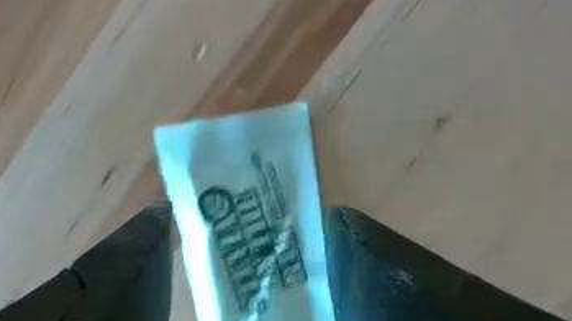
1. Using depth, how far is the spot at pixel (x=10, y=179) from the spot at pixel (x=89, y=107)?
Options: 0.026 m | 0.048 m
0.026 m
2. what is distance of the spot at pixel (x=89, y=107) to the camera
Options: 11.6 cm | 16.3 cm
11.6 cm
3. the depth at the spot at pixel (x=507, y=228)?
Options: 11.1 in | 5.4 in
5.4 in
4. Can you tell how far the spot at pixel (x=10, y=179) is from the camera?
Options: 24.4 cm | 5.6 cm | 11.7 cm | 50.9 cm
11.7 cm
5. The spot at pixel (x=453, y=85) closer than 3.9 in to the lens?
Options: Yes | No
No
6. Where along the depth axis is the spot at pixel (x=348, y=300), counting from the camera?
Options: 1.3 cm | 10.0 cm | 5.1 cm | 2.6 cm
10.0 cm
